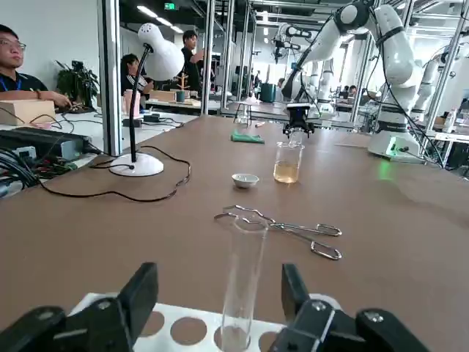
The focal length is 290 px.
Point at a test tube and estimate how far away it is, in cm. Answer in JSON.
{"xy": [250, 229], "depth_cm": 14.5}
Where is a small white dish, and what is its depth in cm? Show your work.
Position in the image: (243, 180)
Edge pixels: (233, 181), (258, 181)
Span in the image = 258 - 233 = 25 px
True span: about 6.1 cm
Depth = focal length * true span / span in the image = 290 * 6.1 / 25 = 70.8 cm
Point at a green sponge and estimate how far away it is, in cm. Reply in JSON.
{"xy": [237, 137], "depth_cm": 125.9}
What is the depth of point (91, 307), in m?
0.10
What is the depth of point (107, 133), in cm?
82.3
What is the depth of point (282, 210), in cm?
60.1
